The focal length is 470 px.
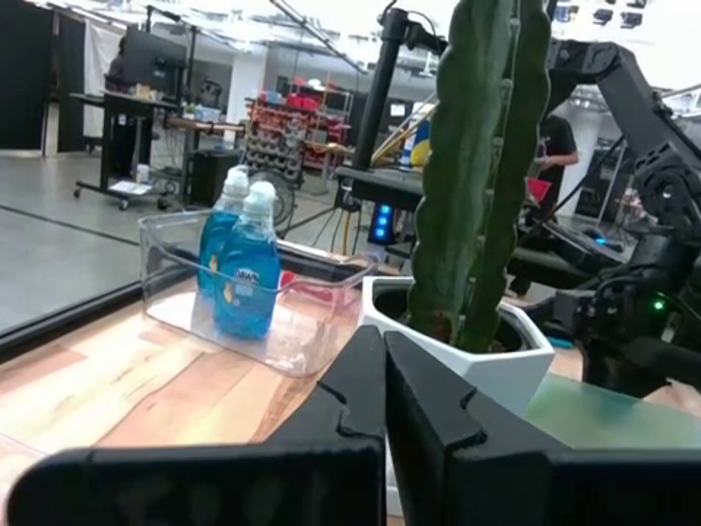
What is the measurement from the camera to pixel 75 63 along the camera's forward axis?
3.66 meters

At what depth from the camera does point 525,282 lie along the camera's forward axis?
2.941 ft

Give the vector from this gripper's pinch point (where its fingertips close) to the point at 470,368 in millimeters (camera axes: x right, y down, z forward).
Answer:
(54, 35, 138)

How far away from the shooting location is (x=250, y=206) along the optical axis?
0.48 m

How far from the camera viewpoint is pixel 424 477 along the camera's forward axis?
71 mm

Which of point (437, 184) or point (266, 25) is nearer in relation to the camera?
point (437, 184)

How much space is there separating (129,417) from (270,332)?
0.17 meters

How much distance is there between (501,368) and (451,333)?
49 millimetres

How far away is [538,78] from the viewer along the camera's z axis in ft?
0.88

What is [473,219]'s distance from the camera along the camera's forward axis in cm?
28.7

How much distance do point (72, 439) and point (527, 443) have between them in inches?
13.97

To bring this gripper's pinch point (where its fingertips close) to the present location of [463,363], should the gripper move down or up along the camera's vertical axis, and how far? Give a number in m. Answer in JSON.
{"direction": "down", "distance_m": 0.032}

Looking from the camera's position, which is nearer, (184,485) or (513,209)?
(184,485)

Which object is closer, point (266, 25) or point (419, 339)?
point (419, 339)

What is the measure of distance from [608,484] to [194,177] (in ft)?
11.58

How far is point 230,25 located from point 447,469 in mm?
4476

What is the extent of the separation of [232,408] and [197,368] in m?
0.07

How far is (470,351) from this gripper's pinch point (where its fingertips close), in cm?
21.1

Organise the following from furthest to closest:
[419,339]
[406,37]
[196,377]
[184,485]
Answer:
[406,37] > [196,377] > [419,339] > [184,485]

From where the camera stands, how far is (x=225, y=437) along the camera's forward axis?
0.35m

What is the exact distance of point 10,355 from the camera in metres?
0.39

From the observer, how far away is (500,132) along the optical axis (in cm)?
27.3

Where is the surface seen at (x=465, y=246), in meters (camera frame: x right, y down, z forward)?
(0.070, -0.010, 0.292)

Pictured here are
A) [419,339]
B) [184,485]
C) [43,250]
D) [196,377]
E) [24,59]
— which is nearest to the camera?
[184,485]

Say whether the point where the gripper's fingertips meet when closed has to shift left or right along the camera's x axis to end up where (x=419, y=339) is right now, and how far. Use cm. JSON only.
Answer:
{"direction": "right", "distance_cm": 3.0}

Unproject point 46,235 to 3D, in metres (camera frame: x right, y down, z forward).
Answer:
(-1.724, -0.153, 2.637)

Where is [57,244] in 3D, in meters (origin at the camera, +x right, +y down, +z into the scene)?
(-1.609, -0.100, 2.560)
